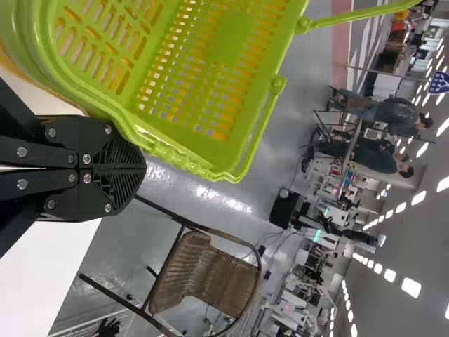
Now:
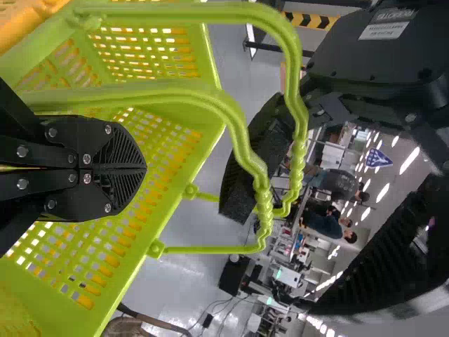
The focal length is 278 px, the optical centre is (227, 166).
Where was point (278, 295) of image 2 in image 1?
[329, 228]
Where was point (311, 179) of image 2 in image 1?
[364, 112]
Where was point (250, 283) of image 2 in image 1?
[300, 217]
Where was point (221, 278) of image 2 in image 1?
[271, 212]
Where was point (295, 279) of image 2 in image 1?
[343, 218]
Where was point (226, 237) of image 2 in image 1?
[275, 174]
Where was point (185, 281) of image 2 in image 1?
[240, 213]
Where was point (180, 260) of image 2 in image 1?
[235, 193]
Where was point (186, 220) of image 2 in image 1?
hidden
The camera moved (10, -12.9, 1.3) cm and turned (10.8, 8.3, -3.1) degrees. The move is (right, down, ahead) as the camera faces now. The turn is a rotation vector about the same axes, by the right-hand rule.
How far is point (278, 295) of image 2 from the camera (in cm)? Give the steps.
Match in image 1: (329, 228)
Lens distortion: small
Corrected for the turn = (329, 228) rotated by (-10.8, -8.3, 3.1) degrees = (285, 287)
Parallax in y = 287 - 295 = -8 px, too small to triangulate
Estimated depth ≈ 399.0 cm
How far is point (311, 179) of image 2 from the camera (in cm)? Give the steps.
Match in image 1: (364, 112)
Lens distortion: small
Corrected for the turn = (364, 112) rotated by (-10.8, -8.3, 3.1) degrees = (316, 173)
Parallax in y = 173 - 179 = -6 px, too small to triangulate
Estimated depth ≈ 500.0 cm
